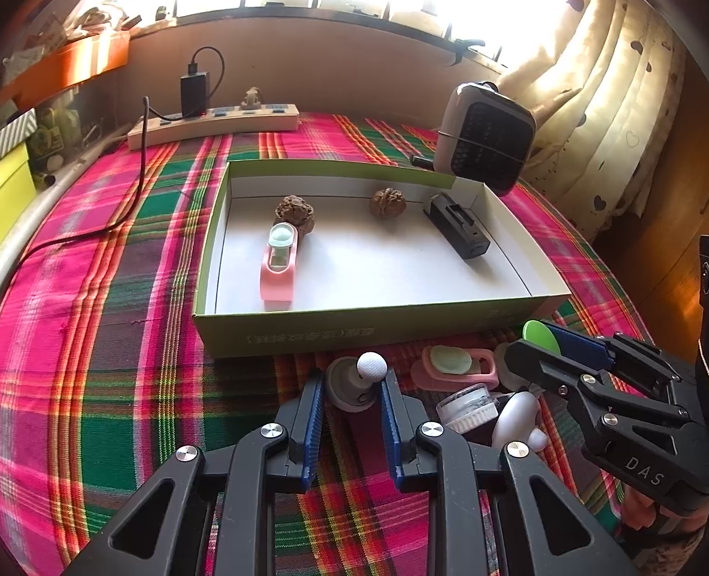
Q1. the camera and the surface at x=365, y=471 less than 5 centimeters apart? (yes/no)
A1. no

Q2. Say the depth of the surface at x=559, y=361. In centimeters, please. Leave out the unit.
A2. 10.4

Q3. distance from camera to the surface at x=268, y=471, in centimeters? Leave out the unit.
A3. 6.3

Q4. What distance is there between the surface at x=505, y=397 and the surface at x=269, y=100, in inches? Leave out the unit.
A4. 22.8

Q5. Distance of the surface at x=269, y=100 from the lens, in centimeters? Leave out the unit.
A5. 44.3

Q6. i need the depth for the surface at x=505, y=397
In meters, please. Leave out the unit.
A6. 0.119

